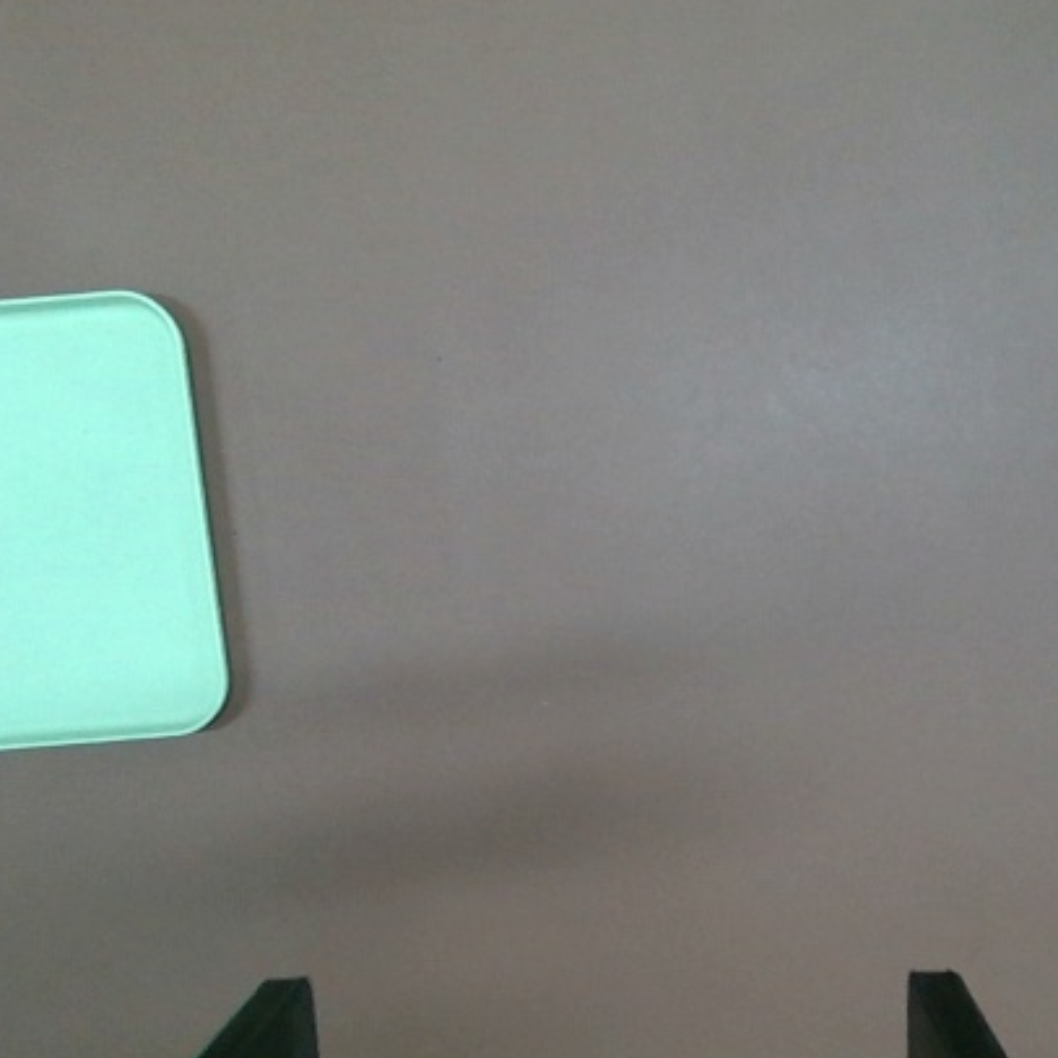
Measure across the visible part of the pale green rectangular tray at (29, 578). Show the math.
Real size: about 26.6 cm
Edges: (1, 303), (37, 743)
Size in the image = sqrt((37 - 1)^2 + (743 - 303)^2) = 441 px
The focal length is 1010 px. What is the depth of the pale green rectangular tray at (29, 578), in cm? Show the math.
Distance = focal length * real size / size in the image = 1010 * 26.6 / 441 = 60.9 cm
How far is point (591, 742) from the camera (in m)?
0.623
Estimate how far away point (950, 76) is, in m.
0.577
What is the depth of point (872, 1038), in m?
0.646
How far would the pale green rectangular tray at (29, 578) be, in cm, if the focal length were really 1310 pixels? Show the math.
Distance = focal length * real size / size in the image = 1310 * 26.6 / 441 = 79.0 cm
